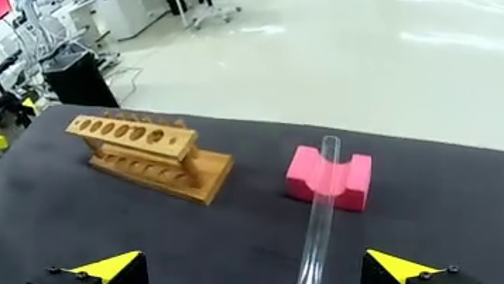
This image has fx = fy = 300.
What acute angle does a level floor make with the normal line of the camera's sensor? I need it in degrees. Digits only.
41

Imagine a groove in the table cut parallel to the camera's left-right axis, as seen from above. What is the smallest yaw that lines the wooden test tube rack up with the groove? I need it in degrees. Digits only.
24

